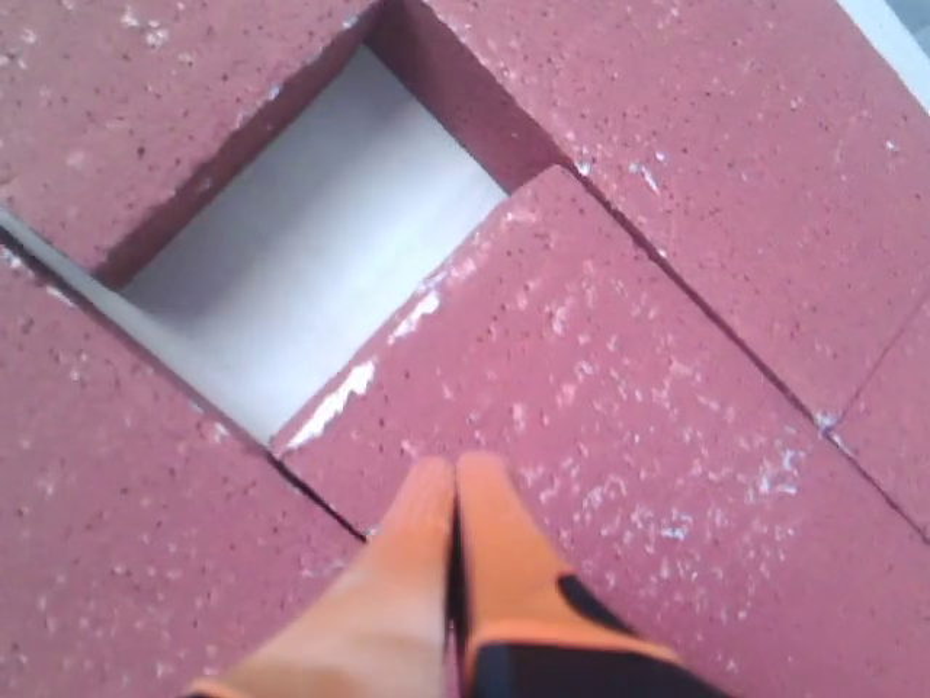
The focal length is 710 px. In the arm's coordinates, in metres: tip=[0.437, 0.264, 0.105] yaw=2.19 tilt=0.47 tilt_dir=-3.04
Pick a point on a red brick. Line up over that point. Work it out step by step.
Red brick: pixel (882, 429)
Spot straight below the gripper: (387, 448)
Offset right in the image ≈ 0.164 m
Offset up in the image ≈ 0.003 m
Image right, in the arm's axes = (cos(yaw), sin(yaw)) = (cos(2.19), sin(2.19)) = (-0.580, 0.814)
Image up, in the arm's axes = (-sin(yaw), cos(yaw)) = (-0.814, -0.580)
Move = offset right × image right + offset up × image up = 0.164 × (-0.580, 0.814) + 0.003 × (-0.814, -0.580) = (-0.098, 0.132) m
Target = tip + move = (0.437, 0.264) + (-0.098, 0.132) = (0.339, 0.396) m
Length of the move = √((-0.098)² + 0.132²) = 0.164 m
Lined up already (within 0.02 m)? 0.164 ≥ 0.02, so no
